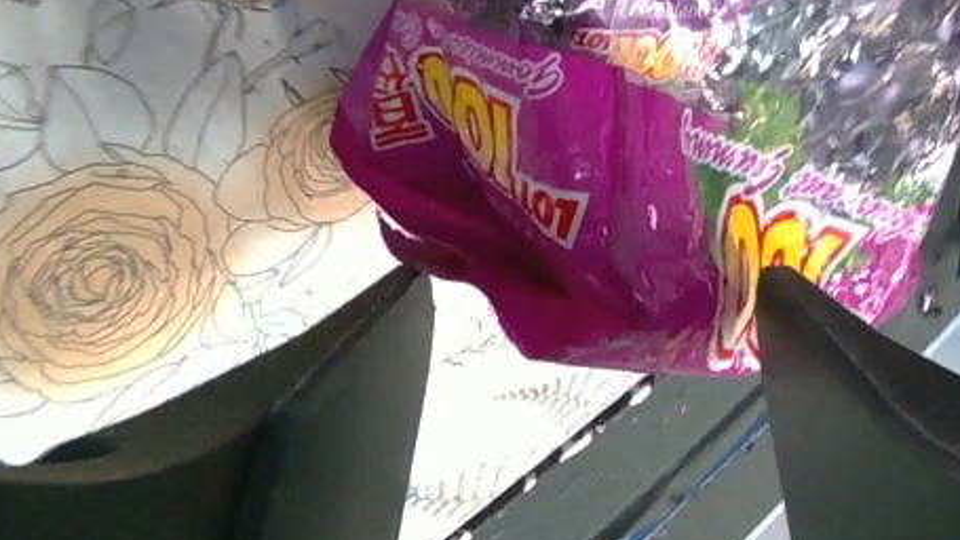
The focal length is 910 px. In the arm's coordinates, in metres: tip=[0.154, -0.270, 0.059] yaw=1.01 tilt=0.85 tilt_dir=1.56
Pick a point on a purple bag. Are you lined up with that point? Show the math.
Purple bag: at (659, 104)
Where the gripper would land if lowered straight down: (596, 271)
Offset right in the image ≈ -0.002 m
Offset up in the image ≈ 0.035 m
Image right, in the arm's axes = (cos(yaw), sin(yaw)) = (cos(1.01), sin(1.01)) = (0.532, 0.847)
Image up, in the arm's axes = (-sin(yaw), cos(yaw)) = (-0.847, 0.532)
Move = offset right × image right + offset up × image up = -0.002 × (0.532, 0.847) + 0.035 × (-0.847, 0.532) = (-0.031, 0.017) m
Target = tip + move = (0.154, -0.270) + (-0.031, 0.017) = (0.123, -0.253) m
Distance to move = √((-0.031)² + 0.017²) = 0.035 m
Lined up (within 0.02 m)? 0.035 ≥ 0.02, so no
